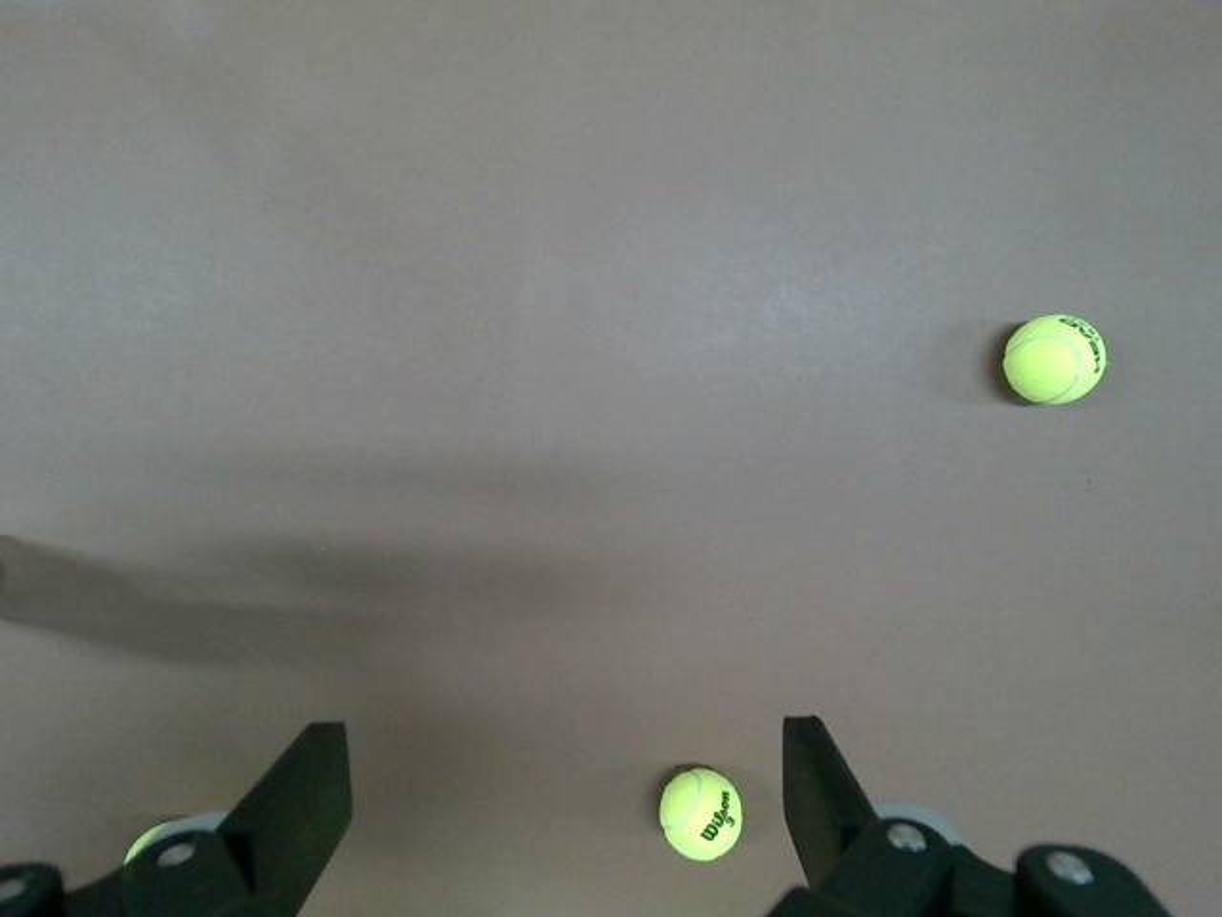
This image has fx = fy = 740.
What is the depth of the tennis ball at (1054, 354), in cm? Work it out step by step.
Real span ≈ 6.4 cm
Endpoints: (1054, 316), (1054, 404)
Apparent span = 404 − 316 = 88 px
Distance = focal length × real span / apparent span = 740 × 6.4 / 88 = 53.8 cm
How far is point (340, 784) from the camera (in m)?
0.151
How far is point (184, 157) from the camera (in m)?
0.593
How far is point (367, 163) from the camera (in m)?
0.588
